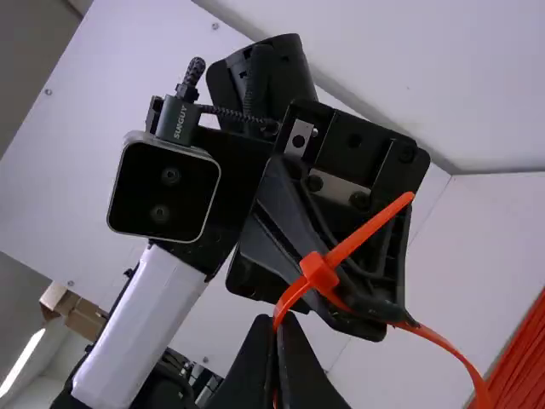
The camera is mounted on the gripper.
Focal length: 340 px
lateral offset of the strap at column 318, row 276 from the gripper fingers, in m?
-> 0.011 metres right
